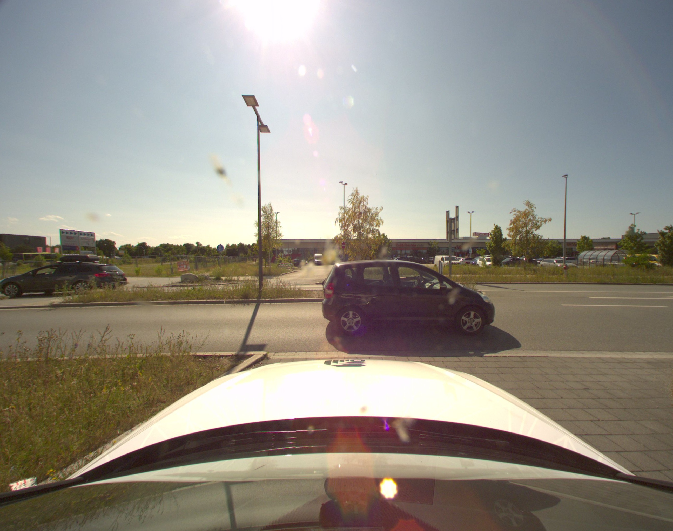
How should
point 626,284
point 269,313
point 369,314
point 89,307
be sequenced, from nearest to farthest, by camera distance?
1. point 369,314
2. point 269,313
3. point 89,307
4. point 626,284

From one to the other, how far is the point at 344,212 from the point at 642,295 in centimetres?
1959

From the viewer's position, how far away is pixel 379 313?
16.8 ft

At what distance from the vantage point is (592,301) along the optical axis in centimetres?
852

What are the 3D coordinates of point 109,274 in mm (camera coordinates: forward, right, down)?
(12017, -11072, 481)

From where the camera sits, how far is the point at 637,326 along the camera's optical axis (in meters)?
5.69

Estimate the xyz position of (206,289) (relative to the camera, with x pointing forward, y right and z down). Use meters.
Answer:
(10.76, -5.75, 1.07)

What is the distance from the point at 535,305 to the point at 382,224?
1740cm

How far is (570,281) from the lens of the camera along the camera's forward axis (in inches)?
585

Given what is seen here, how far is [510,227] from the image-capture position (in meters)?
23.0

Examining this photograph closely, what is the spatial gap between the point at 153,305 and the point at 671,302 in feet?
56.7

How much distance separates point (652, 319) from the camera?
624 cm

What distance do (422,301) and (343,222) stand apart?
20.1 meters

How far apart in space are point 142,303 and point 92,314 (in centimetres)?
136

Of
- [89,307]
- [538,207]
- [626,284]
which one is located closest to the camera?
[89,307]

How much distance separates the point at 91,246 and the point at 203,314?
16.1 meters

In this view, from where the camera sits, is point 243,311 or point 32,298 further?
point 32,298

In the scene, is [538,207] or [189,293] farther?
[538,207]

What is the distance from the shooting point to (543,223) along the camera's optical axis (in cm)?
2180

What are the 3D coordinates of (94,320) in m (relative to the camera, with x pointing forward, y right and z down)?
(6.60, -6.47, 1.47)

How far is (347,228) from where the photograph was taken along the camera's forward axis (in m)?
24.2

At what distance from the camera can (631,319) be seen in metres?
6.28

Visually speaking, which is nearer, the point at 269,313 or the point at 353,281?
the point at 353,281
